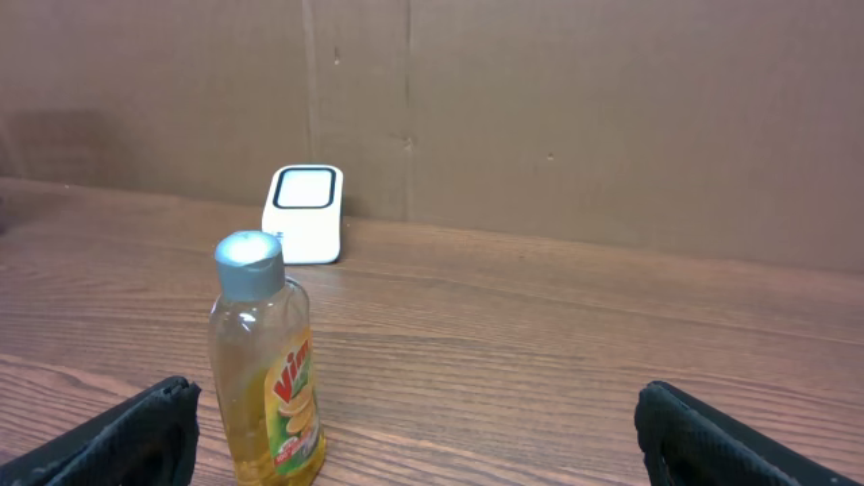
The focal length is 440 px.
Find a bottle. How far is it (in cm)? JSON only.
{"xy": [259, 316], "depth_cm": 21.4}
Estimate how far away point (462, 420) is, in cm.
32.2
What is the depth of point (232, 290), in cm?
20.9
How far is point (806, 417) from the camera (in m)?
0.334
